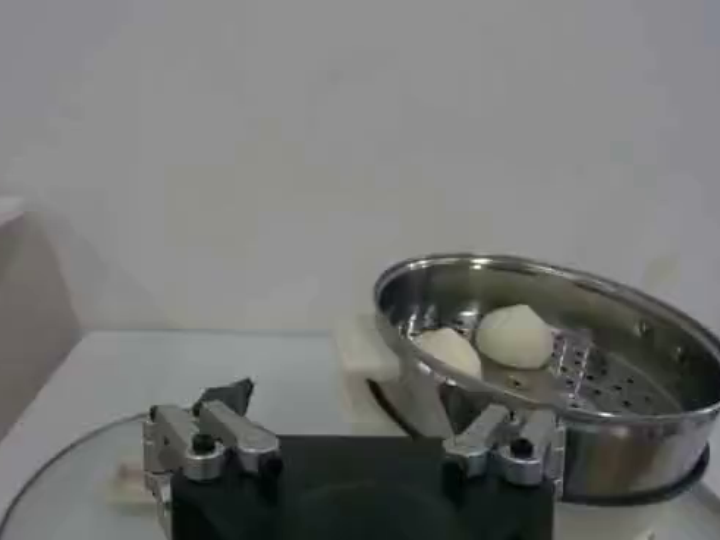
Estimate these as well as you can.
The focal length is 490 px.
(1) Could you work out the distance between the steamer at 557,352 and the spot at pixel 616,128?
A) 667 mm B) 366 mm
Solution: B)
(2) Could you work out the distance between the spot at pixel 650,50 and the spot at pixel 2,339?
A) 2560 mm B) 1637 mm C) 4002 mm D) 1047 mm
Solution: D)
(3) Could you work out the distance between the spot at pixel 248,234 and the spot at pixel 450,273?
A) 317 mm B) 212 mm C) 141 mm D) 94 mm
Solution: A)
